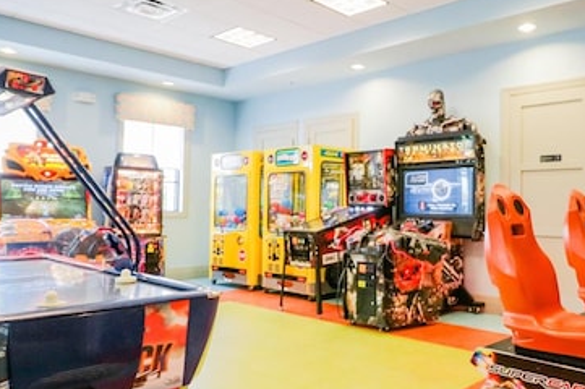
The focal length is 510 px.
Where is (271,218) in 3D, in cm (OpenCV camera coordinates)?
(-27, 34, 721)

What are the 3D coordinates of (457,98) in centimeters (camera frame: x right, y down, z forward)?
(206, -119, 619)

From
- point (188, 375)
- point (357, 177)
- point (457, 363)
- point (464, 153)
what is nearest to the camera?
point (188, 375)

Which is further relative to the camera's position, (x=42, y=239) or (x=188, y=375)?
(x=42, y=239)

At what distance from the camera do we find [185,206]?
902 centimetres

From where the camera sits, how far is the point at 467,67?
6131 mm

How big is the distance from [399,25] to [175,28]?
9.26 feet

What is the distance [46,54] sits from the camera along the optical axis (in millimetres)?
7199

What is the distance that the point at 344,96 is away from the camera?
7625mm

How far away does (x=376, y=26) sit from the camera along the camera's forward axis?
6.35 m

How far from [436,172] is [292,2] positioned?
2.49 m

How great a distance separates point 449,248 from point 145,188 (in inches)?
175

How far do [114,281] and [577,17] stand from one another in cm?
489

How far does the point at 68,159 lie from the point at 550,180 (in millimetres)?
4682

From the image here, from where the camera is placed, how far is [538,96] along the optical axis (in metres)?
5.41

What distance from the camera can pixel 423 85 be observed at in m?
6.61

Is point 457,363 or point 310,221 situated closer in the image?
point 457,363

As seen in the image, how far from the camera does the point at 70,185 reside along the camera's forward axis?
697cm

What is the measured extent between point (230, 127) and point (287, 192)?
10.1ft

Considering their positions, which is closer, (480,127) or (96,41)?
(480,127)

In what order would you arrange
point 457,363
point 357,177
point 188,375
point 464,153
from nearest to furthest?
point 188,375
point 457,363
point 464,153
point 357,177

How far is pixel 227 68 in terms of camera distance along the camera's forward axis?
8.60 metres

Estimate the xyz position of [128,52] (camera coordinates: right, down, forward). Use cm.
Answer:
(-227, -199, 773)
